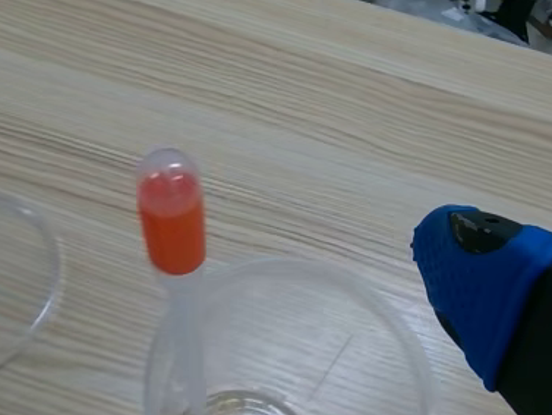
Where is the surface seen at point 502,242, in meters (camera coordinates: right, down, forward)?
(0.036, 0.006, 0.093)

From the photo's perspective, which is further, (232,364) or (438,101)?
(438,101)

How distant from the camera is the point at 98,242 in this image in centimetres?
26.4

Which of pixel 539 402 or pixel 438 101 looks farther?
pixel 438 101

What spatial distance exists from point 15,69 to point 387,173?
0.723 ft

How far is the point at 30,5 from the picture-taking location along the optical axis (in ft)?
1.165

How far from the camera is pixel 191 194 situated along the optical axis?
4.00 inches

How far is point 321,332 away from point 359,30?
230mm

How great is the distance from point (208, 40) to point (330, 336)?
20.8cm

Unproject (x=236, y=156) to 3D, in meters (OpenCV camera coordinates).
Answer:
(-0.022, -0.028, 0.312)

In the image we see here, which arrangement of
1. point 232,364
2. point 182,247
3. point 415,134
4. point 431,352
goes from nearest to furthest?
point 182,247
point 232,364
point 431,352
point 415,134

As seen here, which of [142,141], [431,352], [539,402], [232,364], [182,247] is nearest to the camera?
[539,402]

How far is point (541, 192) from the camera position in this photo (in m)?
0.338

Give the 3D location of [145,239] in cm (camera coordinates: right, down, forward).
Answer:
(-2.5, 0.6, 11.0)

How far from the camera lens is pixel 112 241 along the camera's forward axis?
266 mm

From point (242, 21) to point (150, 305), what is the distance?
0.709ft

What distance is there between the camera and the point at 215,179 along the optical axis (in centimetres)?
30.0

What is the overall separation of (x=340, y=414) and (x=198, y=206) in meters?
0.163

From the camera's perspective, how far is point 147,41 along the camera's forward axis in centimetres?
35.4

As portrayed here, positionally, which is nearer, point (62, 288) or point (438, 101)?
point (62, 288)

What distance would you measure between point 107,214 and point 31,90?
96 millimetres

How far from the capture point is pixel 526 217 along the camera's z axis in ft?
1.065

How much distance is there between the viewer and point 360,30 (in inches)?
15.76
